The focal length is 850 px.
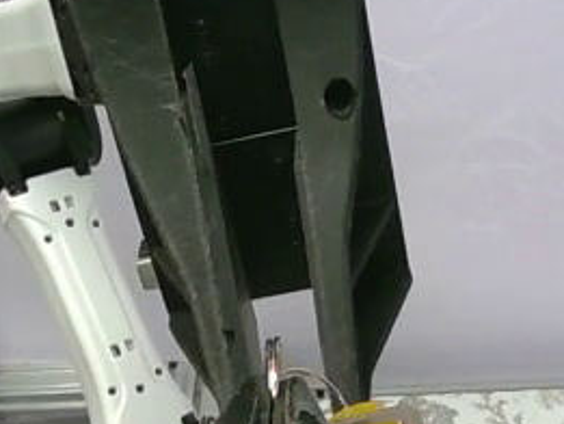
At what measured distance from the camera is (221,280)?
0.637 ft

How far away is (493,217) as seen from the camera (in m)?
0.83

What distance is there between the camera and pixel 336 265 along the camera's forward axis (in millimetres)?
189

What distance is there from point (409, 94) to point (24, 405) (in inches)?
19.30

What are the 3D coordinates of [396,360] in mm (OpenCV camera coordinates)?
(124, 161, 907)

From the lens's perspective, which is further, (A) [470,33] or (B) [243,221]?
(A) [470,33]

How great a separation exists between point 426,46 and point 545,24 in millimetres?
105

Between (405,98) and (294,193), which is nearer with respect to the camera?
(294,193)

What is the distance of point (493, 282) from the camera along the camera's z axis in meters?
0.87

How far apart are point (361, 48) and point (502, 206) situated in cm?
66.0

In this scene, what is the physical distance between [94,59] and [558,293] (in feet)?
2.47

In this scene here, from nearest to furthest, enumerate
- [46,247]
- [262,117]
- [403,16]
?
[262,117] → [46,247] → [403,16]

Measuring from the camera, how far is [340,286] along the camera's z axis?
188 millimetres

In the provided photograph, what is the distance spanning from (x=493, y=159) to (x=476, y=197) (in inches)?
1.65

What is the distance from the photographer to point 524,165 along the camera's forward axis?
81.4 cm

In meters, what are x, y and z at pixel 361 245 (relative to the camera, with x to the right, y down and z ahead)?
(0.020, 0.009, 0.214)

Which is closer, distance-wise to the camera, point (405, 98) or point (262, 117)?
point (262, 117)

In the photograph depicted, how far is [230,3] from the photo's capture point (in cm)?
21.1

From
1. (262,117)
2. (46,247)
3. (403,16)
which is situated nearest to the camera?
(262,117)

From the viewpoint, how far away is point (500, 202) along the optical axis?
82.8 centimetres

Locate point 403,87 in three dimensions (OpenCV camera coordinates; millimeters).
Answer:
(110, -111, 782)

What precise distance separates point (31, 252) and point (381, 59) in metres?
0.37

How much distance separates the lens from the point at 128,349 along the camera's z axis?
0.55 m
